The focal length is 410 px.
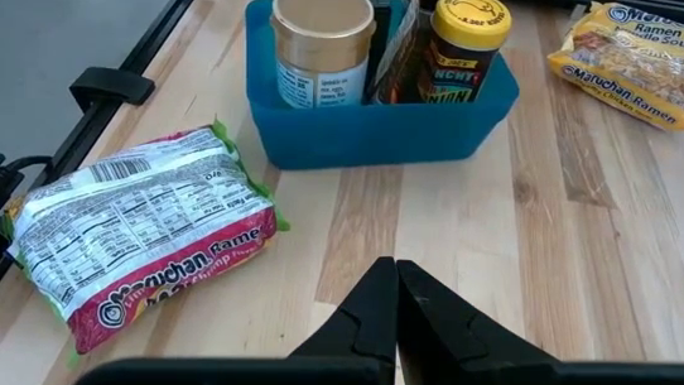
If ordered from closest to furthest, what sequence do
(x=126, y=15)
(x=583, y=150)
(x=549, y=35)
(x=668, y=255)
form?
(x=668, y=255) < (x=583, y=150) < (x=549, y=35) < (x=126, y=15)

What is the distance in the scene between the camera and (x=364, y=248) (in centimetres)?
27.7

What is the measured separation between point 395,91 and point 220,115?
14.7cm

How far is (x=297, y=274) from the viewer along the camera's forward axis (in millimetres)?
263

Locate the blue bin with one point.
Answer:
[377, 129]

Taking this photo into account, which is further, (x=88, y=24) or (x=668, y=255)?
(x=88, y=24)

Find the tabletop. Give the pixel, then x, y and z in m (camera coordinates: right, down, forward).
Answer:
(611, 280), at (0.188, 0.061, 0.273)

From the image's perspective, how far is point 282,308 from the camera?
0.249m

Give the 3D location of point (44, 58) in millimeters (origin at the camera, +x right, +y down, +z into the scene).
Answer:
(-1131, -509, 1612)

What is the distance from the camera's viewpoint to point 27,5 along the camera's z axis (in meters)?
1.803

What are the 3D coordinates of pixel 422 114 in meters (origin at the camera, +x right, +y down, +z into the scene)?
(0.053, -0.052, 0.270)

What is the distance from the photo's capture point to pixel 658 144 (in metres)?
0.355

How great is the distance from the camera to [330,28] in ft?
0.755

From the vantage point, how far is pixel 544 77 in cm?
39.9

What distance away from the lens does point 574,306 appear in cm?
26.1

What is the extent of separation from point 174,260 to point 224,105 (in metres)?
0.162

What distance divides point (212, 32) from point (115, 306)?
0.289 m

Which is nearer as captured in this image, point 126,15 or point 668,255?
point 668,255

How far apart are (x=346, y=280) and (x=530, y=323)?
0.396 feet
